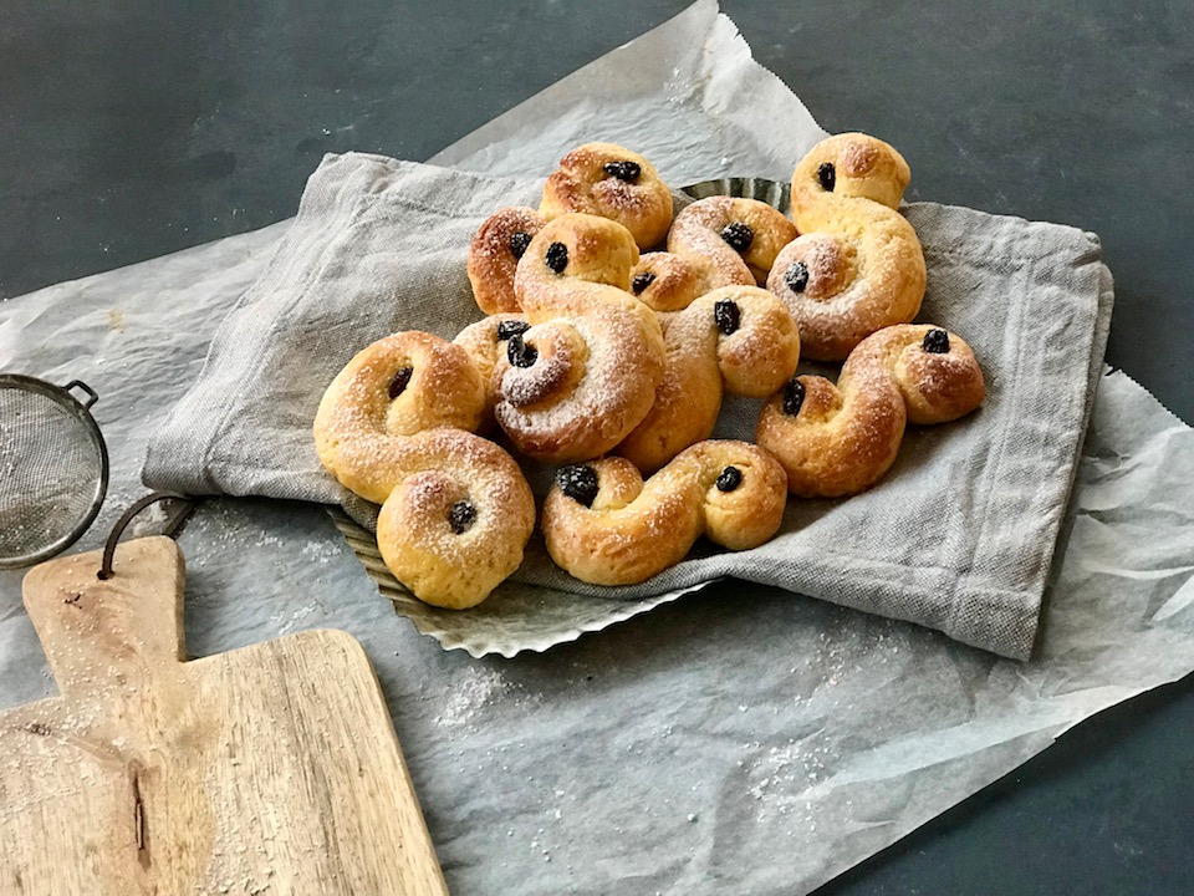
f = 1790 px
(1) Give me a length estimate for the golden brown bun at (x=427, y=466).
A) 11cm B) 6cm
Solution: A)
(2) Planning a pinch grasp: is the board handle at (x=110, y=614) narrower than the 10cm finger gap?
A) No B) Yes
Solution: B)
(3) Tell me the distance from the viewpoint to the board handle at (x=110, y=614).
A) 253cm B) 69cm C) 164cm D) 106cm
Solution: B)
